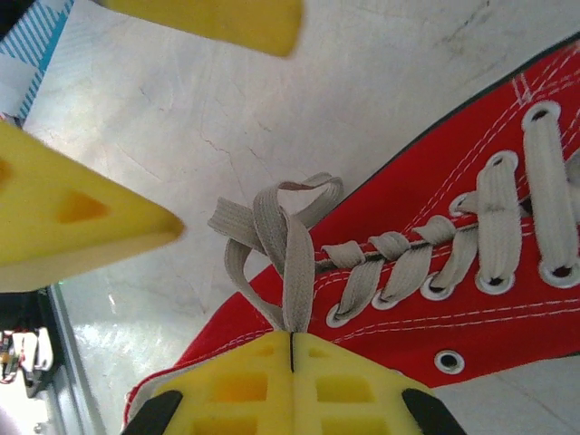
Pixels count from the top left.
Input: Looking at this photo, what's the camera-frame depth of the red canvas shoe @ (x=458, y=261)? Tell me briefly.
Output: That's 9.6 centimeters.
